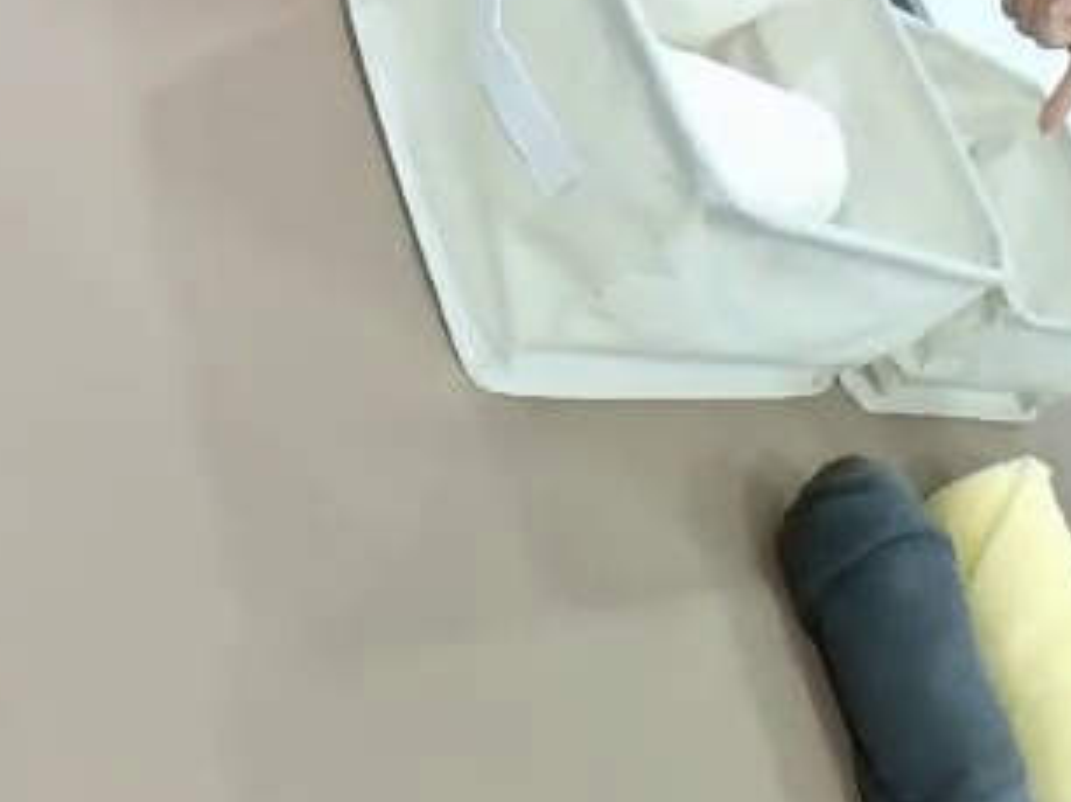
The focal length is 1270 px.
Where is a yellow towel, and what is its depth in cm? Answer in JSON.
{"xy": [1034, 611], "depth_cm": 69.2}
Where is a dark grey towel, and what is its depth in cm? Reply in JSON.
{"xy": [873, 576], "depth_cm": 57.2}
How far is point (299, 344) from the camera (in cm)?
45.1
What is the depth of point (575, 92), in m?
0.456
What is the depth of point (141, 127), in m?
0.433
